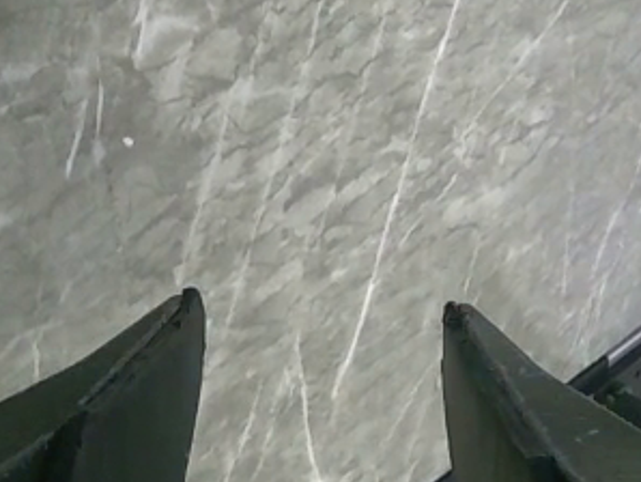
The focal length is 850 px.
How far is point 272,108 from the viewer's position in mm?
308

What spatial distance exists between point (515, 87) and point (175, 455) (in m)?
0.32

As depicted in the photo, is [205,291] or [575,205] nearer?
[205,291]

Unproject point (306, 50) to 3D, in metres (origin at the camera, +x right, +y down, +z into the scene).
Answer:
(-0.005, -0.070, 0.309)

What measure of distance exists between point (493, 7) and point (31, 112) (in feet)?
0.71

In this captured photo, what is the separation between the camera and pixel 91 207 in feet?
0.89

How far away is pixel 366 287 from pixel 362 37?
0.379ft

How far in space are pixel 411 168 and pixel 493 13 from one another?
0.261 feet

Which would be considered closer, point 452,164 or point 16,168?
point 16,168

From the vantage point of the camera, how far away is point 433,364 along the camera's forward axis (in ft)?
1.46

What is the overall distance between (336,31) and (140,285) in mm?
118

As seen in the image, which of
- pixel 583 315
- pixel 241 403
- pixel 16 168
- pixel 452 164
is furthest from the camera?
pixel 583 315

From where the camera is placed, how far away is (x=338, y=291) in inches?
14.58

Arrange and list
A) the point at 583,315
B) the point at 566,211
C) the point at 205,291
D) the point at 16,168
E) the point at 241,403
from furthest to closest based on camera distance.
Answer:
1. the point at 583,315
2. the point at 566,211
3. the point at 241,403
4. the point at 205,291
5. the point at 16,168

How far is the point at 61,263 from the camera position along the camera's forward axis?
272 millimetres

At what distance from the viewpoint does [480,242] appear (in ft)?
1.42

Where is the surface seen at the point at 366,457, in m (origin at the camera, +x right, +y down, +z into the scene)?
(0.024, 0.110, 0.433)

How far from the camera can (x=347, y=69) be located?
1.072 feet

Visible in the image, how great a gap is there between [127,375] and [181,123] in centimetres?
18.7

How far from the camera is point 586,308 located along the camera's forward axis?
55.2 cm

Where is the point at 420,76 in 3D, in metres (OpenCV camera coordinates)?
(0.043, -0.070, 0.357)

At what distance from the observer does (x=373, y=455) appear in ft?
1.43

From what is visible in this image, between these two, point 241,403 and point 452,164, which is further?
point 452,164
